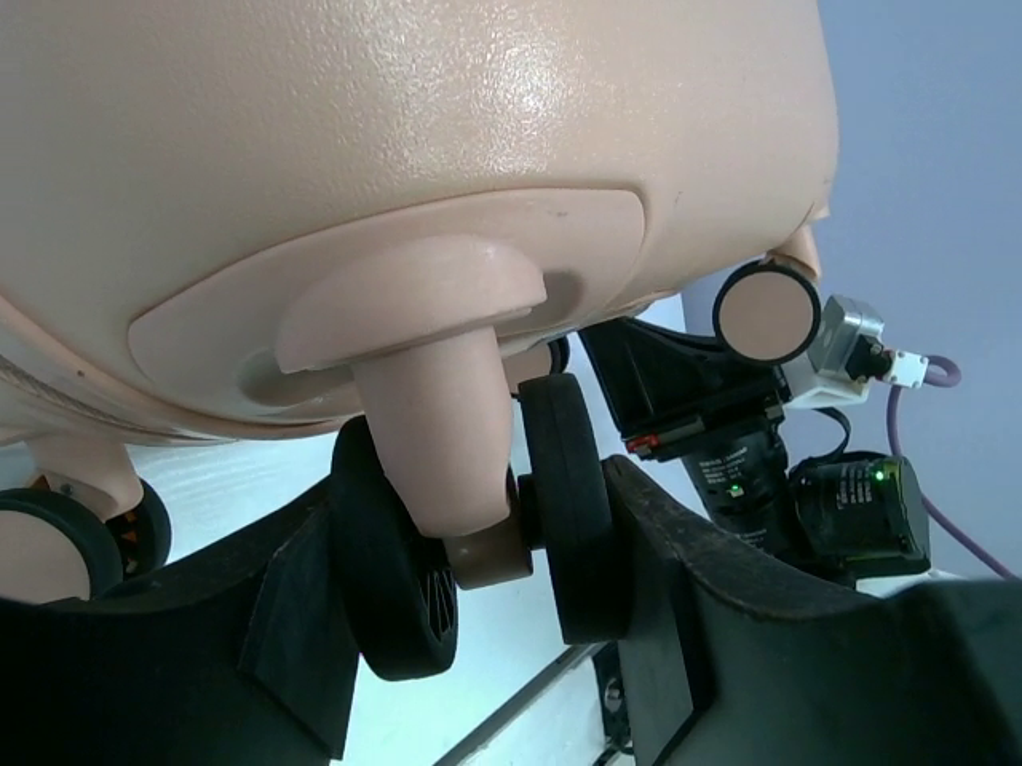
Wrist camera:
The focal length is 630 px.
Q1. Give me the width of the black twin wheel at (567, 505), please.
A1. 1.2cm.

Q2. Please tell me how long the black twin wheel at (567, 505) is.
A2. 4.7cm.

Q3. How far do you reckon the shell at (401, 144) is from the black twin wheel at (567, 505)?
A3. 6.1cm.

